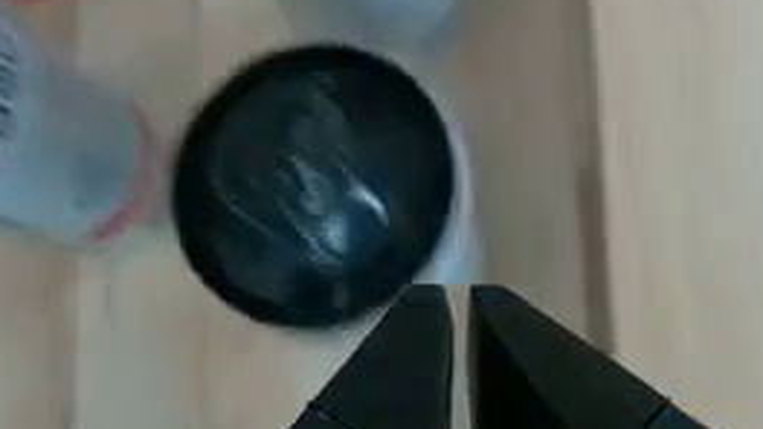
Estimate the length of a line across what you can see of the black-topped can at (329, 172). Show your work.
Real size: about 5.3 cm
Endpoints: (214, 288), (417, 85)
Size in pixels = sqrt((417 - 214)^2 + (288 - 85)^2) = 287 px
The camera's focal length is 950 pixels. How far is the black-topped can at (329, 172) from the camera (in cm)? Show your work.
Depth = focal length * real size / size in pixels = 950 * 5.3 / 287 = 17.5 cm
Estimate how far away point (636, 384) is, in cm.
7.9
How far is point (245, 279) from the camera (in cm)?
17.2
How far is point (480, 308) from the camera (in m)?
0.097
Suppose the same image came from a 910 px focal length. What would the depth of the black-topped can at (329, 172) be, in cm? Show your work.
Depth = focal length * real size / size in pixels = 910 * 5.3 / 287 = 16.8 cm
